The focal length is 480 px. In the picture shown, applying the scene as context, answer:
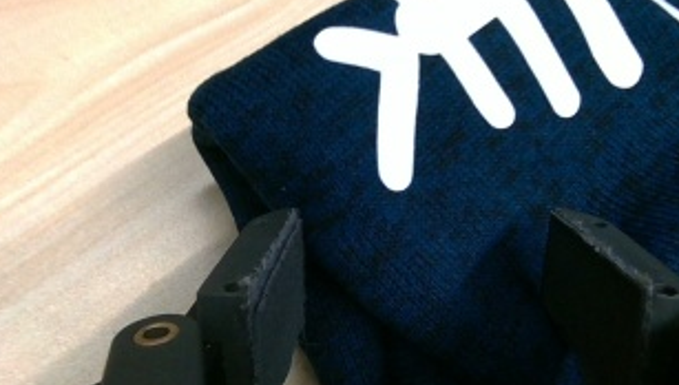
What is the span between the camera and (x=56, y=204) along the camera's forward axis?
0.127m

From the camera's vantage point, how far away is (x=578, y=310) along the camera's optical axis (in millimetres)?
82

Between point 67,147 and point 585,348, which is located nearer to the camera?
point 585,348

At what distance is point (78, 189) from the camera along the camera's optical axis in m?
0.130

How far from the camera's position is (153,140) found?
0.460ft

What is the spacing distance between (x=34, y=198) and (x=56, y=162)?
1.1 cm

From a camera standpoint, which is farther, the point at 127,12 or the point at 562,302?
the point at 127,12

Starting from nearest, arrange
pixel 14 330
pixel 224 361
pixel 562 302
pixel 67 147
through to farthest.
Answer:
pixel 224 361
pixel 562 302
pixel 14 330
pixel 67 147

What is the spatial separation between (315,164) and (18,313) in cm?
7.8

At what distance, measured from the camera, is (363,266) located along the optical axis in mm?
93

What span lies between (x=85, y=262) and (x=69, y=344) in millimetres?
20

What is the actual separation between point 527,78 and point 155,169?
103 mm

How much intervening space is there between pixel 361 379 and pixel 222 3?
0.435ft

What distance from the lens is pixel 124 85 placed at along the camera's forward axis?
147mm

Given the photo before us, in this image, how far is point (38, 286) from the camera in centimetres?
11.7

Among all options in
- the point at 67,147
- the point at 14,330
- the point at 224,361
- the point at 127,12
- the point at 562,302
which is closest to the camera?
the point at 224,361

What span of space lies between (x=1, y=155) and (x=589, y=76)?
160 mm

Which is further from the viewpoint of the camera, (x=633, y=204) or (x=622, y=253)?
(x=633, y=204)

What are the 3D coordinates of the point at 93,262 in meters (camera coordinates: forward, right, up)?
(0.122, -0.059, -0.017)

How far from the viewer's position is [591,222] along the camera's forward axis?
8.7 cm

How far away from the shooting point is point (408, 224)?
0.315 feet

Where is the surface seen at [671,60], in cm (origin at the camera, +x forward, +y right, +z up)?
(14.5, 10.5, 4.2)

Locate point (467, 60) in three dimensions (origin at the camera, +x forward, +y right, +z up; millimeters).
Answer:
(115, 31, 32)
